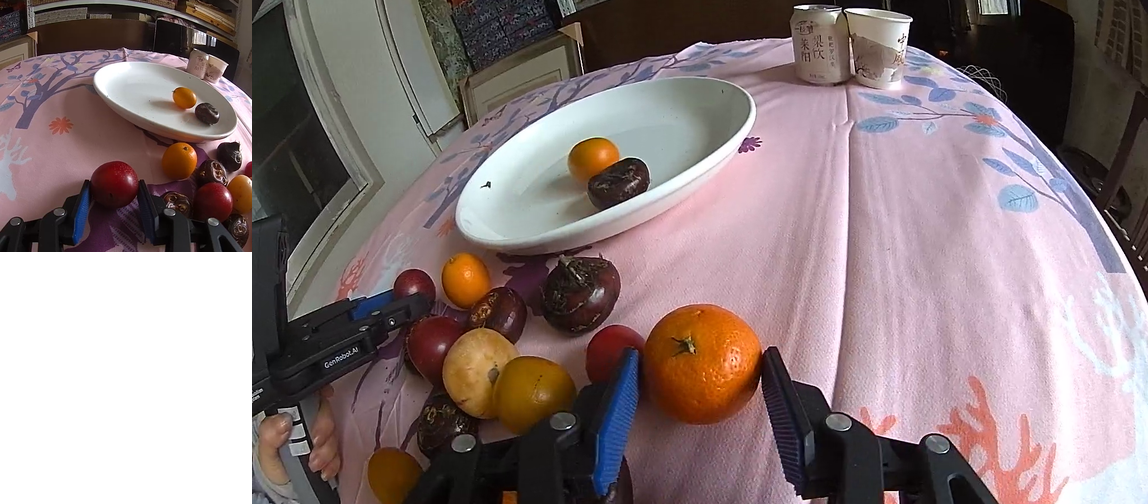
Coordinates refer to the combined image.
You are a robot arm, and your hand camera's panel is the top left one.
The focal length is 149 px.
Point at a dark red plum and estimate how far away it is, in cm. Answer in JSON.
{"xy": [114, 184], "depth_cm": 10.2}
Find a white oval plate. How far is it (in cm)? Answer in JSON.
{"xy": [139, 85], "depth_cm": 26.8}
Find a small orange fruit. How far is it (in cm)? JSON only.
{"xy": [184, 98], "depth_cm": 20.5}
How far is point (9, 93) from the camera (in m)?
0.250
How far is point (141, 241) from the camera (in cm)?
10.5
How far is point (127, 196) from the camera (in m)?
0.104
